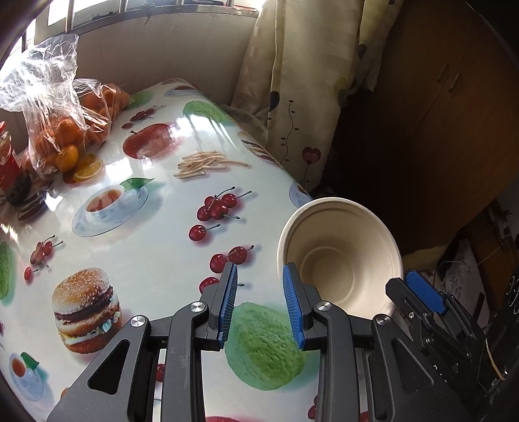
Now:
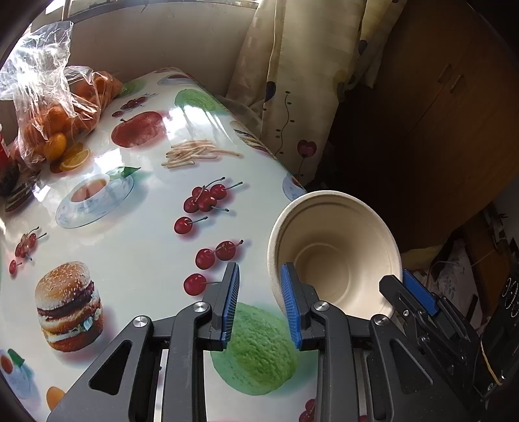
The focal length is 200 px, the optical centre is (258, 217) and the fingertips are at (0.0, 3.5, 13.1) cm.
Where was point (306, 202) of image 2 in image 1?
[312, 208]
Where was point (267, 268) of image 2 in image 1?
[277, 270]
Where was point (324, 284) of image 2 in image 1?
[329, 285]
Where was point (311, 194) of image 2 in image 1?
[316, 201]
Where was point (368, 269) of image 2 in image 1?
[371, 270]
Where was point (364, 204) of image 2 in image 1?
[366, 210]
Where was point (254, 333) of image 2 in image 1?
[265, 331]
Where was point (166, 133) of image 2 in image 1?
[176, 145]
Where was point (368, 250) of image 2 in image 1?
[371, 253]
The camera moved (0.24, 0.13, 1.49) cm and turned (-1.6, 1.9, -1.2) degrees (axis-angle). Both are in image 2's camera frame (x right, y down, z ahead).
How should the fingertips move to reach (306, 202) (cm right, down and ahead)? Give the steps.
Same point in image 1: (312, 208)
Lens distortion: small
Without the rotation = (312, 208) rotated by (1.6, -1.9, 1.2) degrees = (305, 204)
Disparity in y = 204 - 202 = 2 px, too small to triangulate
Depth by eye ~ 16.2 cm
Right of the camera = (x - centre x) * depth / focal length = (306 - 258) * 16.2 / 200 = 3.9 cm
Down from the camera = (y - centre y) * depth / focal length = (202 - 217) * 16.2 / 200 = -1.2 cm
From the fingertips = (right, down, depth) - fingertips = (3.9, -1.2, 16.2) - (0.0, 3.5, 13.1) = (3.9, -4.7, 3.1) cm
Would closing now pinch that exact spot? no
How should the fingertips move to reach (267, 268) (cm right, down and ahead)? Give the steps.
Same point in image 1: (277, 270)
Lens distortion: small
Without the rotation = (277, 270) rotated by (1.6, -1.9, 1.2) degrees = (269, 264)
Disparity in y = 264 - 268 = -4 px, too small to triangulate
Depth by eye ~ 13.0 cm
Right of the camera = (x - centre x) * depth / focal length = (267 - 258) * 13.0 / 200 = 0.6 cm
Down from the camera = (y - centre y) * depth / focal length = (268 - 217) * 13.0 / 200 = 3.3 cm
From the fingertips = (right, down, depth) - fingertips = (0.6, 3.3, 13.0) - (0.0, 3.5, 13.1) = (0.6, -0.2, -0.1) cm
Would closing now pinch that exact spot? yes
